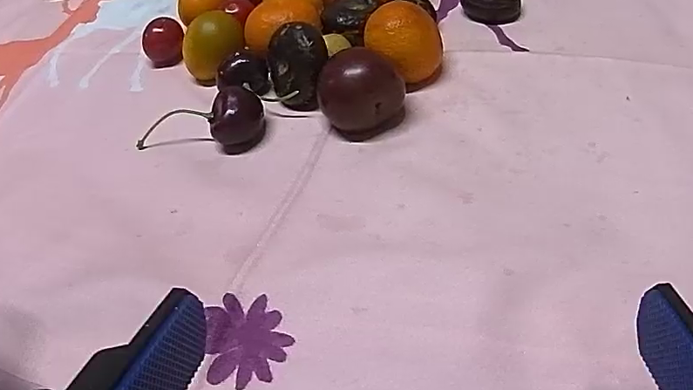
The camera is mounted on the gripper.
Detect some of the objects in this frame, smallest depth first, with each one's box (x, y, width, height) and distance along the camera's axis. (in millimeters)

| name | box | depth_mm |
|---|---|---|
| orange tangerine | [363, 1, 80, 84] | 265 |
| red cherry tomato | [142, 17, 42, 50] | 311 |

